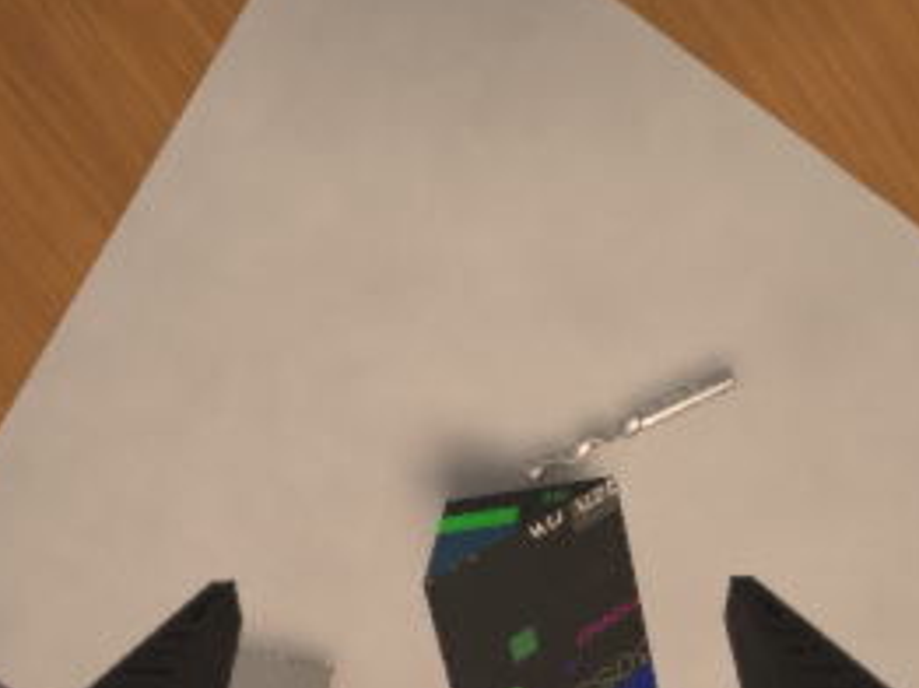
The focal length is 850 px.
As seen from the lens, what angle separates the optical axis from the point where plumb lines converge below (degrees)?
19
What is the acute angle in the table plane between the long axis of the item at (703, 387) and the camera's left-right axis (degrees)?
30
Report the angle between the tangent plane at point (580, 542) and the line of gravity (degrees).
50
